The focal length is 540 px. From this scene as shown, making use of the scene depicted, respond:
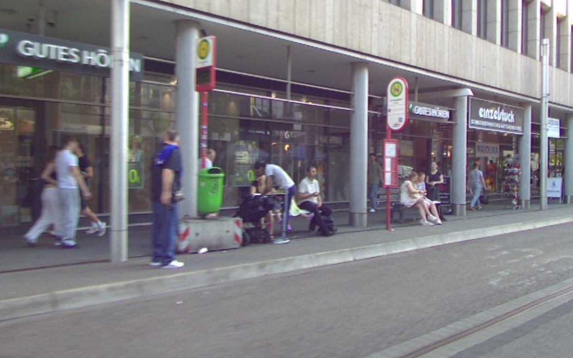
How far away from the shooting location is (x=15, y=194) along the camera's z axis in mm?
13203

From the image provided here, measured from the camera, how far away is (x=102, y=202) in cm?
1466

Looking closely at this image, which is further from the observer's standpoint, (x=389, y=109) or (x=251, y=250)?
(x=389, y=109)

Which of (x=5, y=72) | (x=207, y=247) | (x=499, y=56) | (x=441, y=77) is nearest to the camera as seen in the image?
(x=207, y=247)

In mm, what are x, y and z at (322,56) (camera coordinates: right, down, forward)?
(822, -2777, 12653)

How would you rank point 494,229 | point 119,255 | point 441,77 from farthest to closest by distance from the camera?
point 441,77 → point 494,229 → point 119,255

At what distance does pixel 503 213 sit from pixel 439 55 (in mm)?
5149

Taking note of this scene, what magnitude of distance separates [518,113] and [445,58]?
6.12 metres

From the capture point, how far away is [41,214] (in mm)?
8748

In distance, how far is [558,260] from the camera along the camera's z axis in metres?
9.36

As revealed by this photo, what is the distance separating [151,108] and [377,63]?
5667 millimetres

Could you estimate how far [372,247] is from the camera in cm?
940

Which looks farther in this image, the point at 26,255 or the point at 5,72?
the point at 5,72

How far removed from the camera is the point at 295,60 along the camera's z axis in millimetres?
13039

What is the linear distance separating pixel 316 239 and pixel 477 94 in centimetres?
980

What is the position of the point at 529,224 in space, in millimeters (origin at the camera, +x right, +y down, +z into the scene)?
(6280, 1132, 14330)

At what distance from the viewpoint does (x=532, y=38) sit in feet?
65.8

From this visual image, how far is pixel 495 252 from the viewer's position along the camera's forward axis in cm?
987

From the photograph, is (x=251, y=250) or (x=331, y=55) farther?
(x=331, y=55)

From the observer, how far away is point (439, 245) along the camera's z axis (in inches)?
421

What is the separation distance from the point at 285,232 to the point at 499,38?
11.5 meters

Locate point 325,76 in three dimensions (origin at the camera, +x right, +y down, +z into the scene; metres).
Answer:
(1.10, -2.84, 15.43)

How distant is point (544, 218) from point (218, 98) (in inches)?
383
